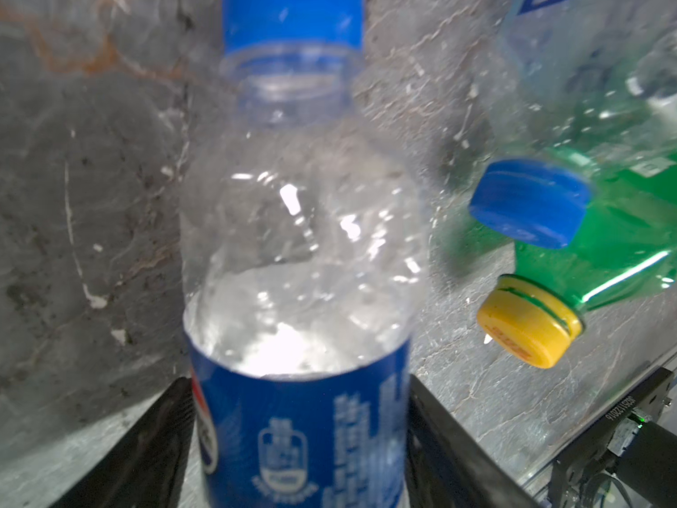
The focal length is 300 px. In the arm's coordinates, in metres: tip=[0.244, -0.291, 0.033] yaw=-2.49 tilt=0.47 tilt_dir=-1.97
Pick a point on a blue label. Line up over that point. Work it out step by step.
Blue label: at (333, 428)
Where the gripper would land: (293, 398)
Gap right in the picture ≈ -0.004 m
Gap up in the picture ≈ 0.019 m (measured parallel to the ground, though from here the point appears below the landing spot)
Picture right, in the arm's axes = (cos(yaw), sin(yaw)) = (cos(-2.49), sin(-2.49)) = (-0.795, -0.606)
Picture up, in the arm's axes = (-sin(yaw), cos(yaw)) = (0.606, -0.795)
Move = gap right × picture right + gap up × picture up = -0.004 × (-0.795, -0.606) + 0.019 × (0.606, -0.795) = (0.015, -0.013) m
Target = tip + move = (0.244, -0.291) + (0.015, -0.013) = (0.259, -0.304) m
Length of the move = √(0.015² + (-0.013)²) = 0.01985 m
Lined up before moving (within 0.02 m)? 0.01985 < 0.02, so yes
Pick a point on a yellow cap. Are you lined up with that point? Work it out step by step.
Yellow cap: at (524, 316)
Where the gripper would land: (293, 398)
Gap right in the picture ≈ 0.090 m
Gap up in the picture ≈ 0.012 m
Picture right, in the arm's axes = (cos(yaw), sin(yaw)) = (cos(-2.49), sin(-2.49)) = (-0.795, -0.606)
Picture up, in the arm's axes = (-sin(yaw), cos(yaw)) = (0.606, -0.795)
Move = gap right × picture right + gap up × picture up = 0.090 × (-0.795, -0.606) + 0.012 × (0.606, -0.795) = (-0.064, -0.064) m
Target = tip + move = (0.244, -0.291) + (-0.064, -0.064) = (0.180, -0.355) m
Length of the move = √((-0.064)² + (-0.064)²) = 0.091 m
Lined up (within 0.02 m)? 0.091 ≥ 0.02, so no
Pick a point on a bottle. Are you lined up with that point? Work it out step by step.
Bottle: at (321, 400)
Where the gripper would land: (293, 398)
Gap right in the picture ≈ -0.007 m (measured parallel to the ground, though from here the point appears right of the landing spot)
Gap up in the picture ≈ 0.025 m
Picture right, in the arm's axes = (cos(yaw), sin(yaw)) = (cos(-2.49), sin(-2.49)) = (-0.795, -0.606)
Picture up, in the arm's axes = (-sin(yaw), cos(yaw)) = (0.606, -0.795)
Move = gap right × picture right + gap up × picture up = -0.007 × (-0.795, -0.606) + 0.025 × (0.606, -0.795) = (0.021, -0.016) m
Target = tip + move = (0.244, -0.291) + (0.021, -0.016) = (0.265, -0.307) m
Length of the move = √(0.021² + (-0.016)²) = 0.026 m
Lined up (within 0.02 m)? 0.026 ≥ 0.02, so no
